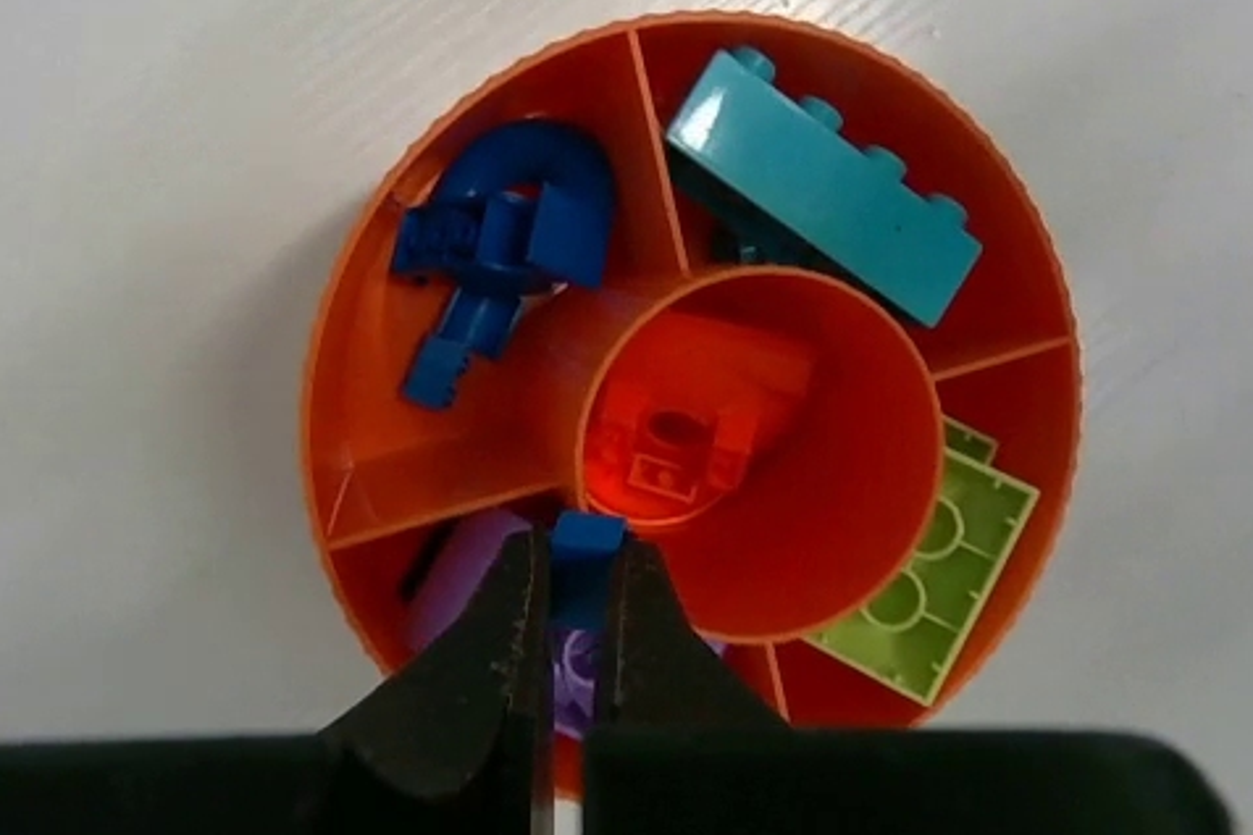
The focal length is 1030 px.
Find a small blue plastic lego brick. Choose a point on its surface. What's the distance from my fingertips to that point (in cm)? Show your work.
Where the fingertips would meet: pixel (590, 563), depth: about 14.9 cm
Small blue plastic lego brick: pixel (584, 536), depth: about 14.1 cm
Forward = object depth - fingertip depth = 14.1 - 14.9 = -0.8 cm
Right of the fingertips: about -0.1 cm
Down from the fingertips: about -0.5 cm
Total distance = sqrt(forward^2 + right^2 + down^2) = sqrt((-0.8)^2 + (-0.1)^2 + (-0.5)^2) = 0.9 cm
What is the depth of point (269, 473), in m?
0.263
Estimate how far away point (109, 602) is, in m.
0.260
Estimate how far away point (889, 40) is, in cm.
27.9
